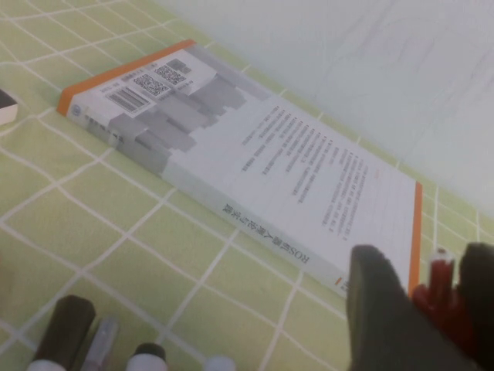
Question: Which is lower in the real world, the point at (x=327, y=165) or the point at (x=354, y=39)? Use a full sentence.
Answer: The one that's lower is the point at (x=327, y=165).

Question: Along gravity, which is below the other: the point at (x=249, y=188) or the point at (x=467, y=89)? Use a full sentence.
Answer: The one that's lower is the point at (x=249, y=188).

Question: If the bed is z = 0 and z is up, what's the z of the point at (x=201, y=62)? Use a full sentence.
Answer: The point at (x=201, y=62) is 1.7 cm above the bed.

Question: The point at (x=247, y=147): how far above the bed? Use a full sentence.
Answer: Measured up from the bed, the point at (x=247, y=147) is at 1.7 cm.

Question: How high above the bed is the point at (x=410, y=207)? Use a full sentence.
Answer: Measured up from the bed, the point at (x=410, y=207) is at 1.7 cm.

